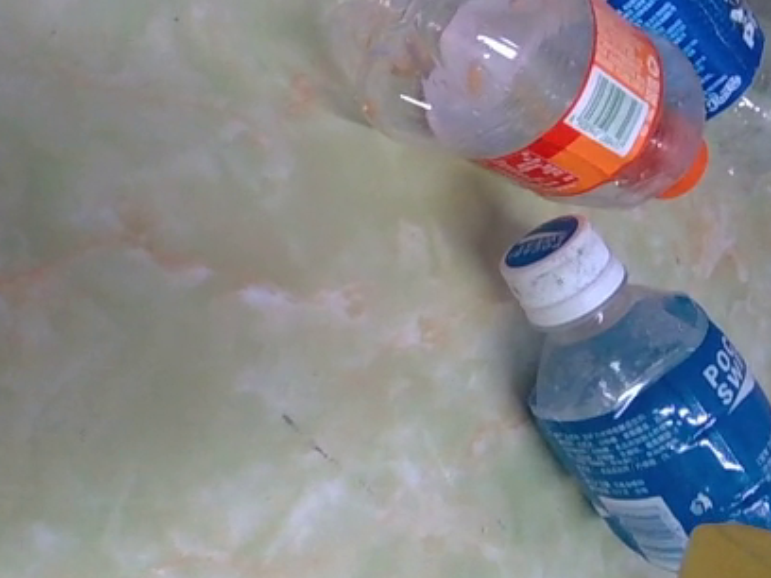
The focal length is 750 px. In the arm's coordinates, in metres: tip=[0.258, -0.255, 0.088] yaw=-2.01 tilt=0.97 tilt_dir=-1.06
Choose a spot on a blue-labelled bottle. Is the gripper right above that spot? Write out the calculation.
Blue-labelled bottle: at (651, 407)
Spot straight below the gripper: (77, 487)
Gap right in the image ≈ 0.145 m
Gap up in the image ≈ 0.022 m
Image right, in the arm's axes = (cos(yaw), sin(yaw)) = (cos(-2.01), sin(-2.01)) = (-0.425, -0.905)
Image up, in the arm's axes = (-sin(yaw), cos(yaw)) = (0.905, -0.425)
Move = gap right * image right + gap up * image up = 0.145 * (-0.425, -0.905) + 0.022 * (0.905, -0.425) = (-0.042, -0.141) m
Goal = tip + move = (0.258, -0.255) + (-0.042, -0.141) = (0.216, -0.396) m
Length of the move = sqrt((-0.042)^2 + (-0.141)^2) = 0.147 m
Lined up (within 0.02 m)? 0.147 >= 0.02, so no
